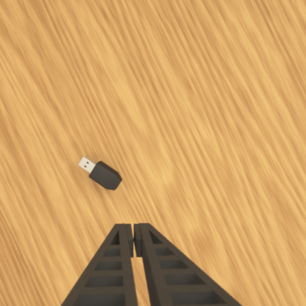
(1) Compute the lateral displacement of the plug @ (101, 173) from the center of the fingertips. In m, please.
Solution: Roughly 0.015m left.
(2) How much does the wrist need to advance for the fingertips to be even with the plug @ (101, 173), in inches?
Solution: About 4.2in along the axis.
